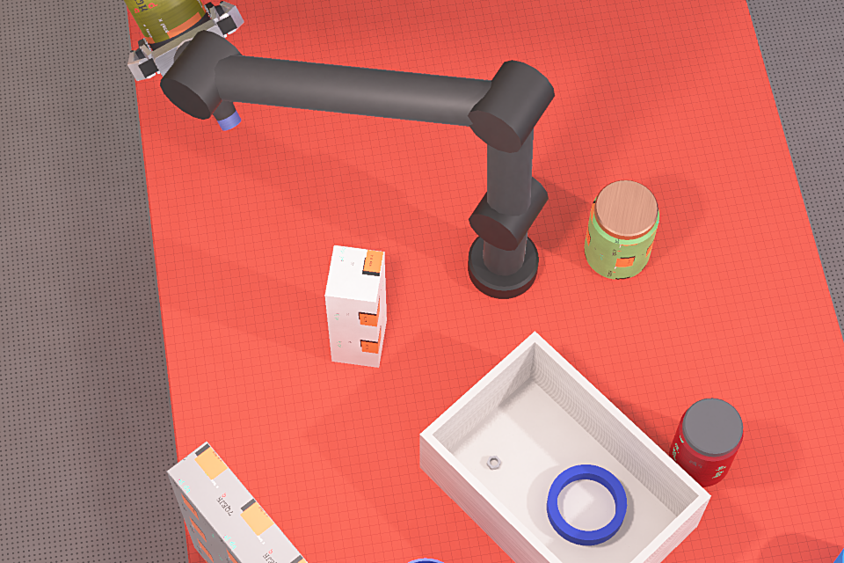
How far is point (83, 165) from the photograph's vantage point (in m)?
3.51

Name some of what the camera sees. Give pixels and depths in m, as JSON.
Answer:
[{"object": "jar", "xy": [622, 230], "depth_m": 2.339}]

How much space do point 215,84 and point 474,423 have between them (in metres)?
0.56

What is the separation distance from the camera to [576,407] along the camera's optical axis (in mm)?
2327

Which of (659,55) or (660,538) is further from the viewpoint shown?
(659,55)

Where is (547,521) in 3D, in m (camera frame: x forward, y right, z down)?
(2.304, 0.159, 0.304)

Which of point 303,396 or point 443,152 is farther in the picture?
point 443,152

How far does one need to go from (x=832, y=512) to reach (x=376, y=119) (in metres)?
0.82

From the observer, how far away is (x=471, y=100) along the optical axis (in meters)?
2.07

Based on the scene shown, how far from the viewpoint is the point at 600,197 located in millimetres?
2359

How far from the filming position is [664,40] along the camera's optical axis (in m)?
2.62

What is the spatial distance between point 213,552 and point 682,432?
59.2 centimetres

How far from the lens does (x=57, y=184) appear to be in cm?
349.0

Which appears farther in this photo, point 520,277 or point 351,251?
point 520,277

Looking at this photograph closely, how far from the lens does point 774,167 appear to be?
2.53 metres

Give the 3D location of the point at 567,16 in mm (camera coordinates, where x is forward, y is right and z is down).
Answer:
(2634, 211, -384)

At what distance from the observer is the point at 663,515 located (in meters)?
2.31

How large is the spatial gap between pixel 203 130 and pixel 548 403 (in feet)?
2.05
